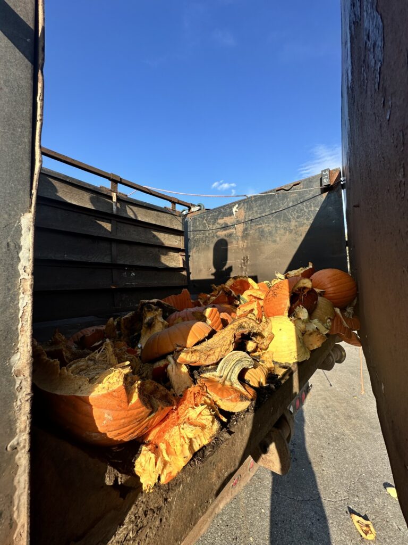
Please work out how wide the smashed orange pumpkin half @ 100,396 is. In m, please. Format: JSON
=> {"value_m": 0.360}
